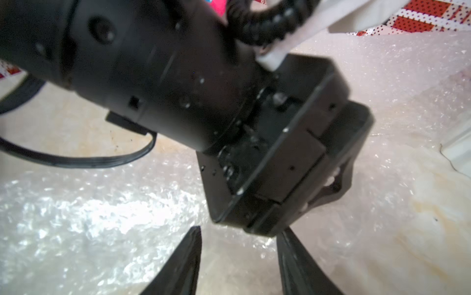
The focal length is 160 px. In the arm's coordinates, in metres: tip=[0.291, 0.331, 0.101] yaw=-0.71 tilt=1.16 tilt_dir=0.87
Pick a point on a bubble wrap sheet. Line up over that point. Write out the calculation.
Bubble wrap sheet: at (94, 228)
Where the gripper would land: (239, 261)
Offset right in the picture ≈ -0.160 m
Offset up in the picture ≈ 0.026 m
Picture right, in the arm's axes = (cos(yaw), sin(yaw)) = (cos(-0.71), sin(-0.71)) = (0.758, -0.652)
Picture up, in the arm's axes = (-sin(yaw), cos(yaw)) = (0.652, 0.758)
Move = offset right × picture right + offset up × picture up = -0.160 × (0.758, -0.652) + 0.026 × (0.652, 0.758) = (-0.104, 0.124) m
Target = tip + move = (0.291, 0.331) + (-0.104, 0.124) = (0.187, 0.455) m
Distance to move = √((-0.104)² + 0.124²) = 0.162 m
Lined up to begin with (within 0.02 m)? 0.162 ≥ 0.02, so no
